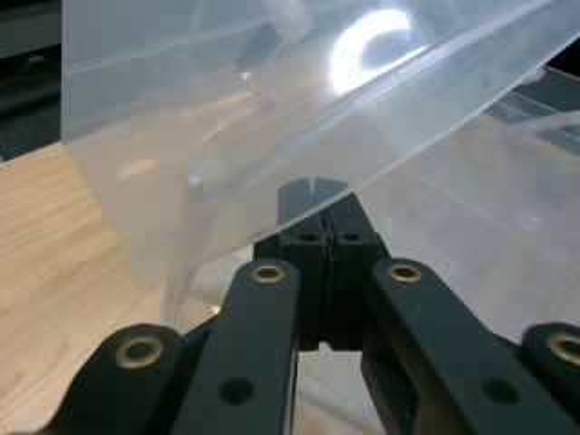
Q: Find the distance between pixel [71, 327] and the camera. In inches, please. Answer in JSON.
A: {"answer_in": 11.8}
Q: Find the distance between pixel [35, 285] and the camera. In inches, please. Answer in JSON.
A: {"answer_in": 12.6}
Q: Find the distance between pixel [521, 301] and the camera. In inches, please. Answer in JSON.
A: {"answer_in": 13.4}
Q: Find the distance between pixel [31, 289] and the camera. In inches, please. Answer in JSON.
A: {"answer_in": 12.5}
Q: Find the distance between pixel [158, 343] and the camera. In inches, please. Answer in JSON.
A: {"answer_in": 2.4}
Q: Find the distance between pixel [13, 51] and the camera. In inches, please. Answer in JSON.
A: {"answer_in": 55.4}
